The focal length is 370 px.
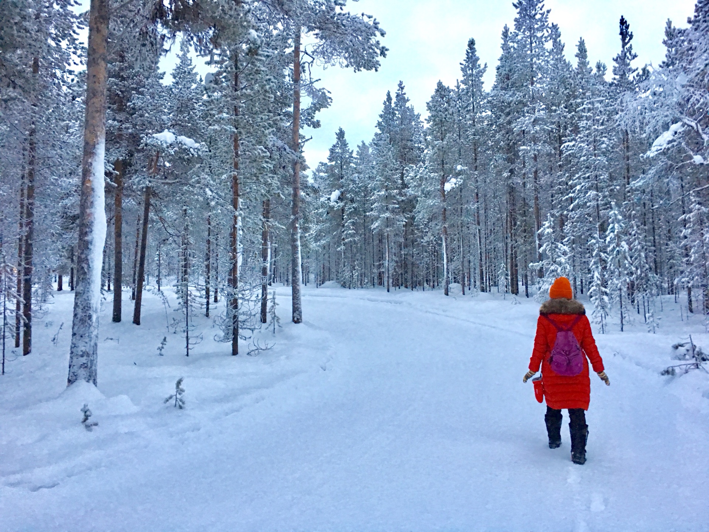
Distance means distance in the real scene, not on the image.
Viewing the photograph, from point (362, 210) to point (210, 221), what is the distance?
1176 inches

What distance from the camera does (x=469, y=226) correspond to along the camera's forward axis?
120 feet

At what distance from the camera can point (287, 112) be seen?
63.5ft

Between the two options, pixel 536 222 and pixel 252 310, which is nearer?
pixel 252 310

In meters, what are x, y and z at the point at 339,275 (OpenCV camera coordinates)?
(-1.99, 1.30, 49.88)

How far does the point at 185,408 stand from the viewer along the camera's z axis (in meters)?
6.64

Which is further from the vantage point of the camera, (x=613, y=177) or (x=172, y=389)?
(x=613, y=177)

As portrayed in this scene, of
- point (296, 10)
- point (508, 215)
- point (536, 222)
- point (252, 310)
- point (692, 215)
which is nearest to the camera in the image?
point (296, 10)

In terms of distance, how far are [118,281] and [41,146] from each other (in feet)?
20.3

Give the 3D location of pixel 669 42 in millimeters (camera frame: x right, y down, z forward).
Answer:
(20064, -14210, 23859)

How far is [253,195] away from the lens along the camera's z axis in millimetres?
15375

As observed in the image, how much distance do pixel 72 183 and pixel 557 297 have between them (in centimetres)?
1861

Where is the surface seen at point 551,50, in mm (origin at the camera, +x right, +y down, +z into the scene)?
(13608, -14937, 25938)

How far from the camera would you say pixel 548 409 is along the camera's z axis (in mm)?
4945

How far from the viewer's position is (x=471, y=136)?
29.0m

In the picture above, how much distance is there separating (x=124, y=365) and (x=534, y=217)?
29303mm

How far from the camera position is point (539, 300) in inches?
868

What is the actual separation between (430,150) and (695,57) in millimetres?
19981

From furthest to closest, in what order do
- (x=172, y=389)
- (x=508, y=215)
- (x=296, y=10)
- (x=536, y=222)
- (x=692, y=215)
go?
1. (x=508, y=215)
2. (x=536, y=222)
3. (x=692, y=215)
4. (x=296, y=10)
5. (x=172, y=389)

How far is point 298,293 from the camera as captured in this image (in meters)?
15.4

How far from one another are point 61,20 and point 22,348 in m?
11.1

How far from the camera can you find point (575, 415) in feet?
15.0

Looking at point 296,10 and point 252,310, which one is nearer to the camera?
point 296,10
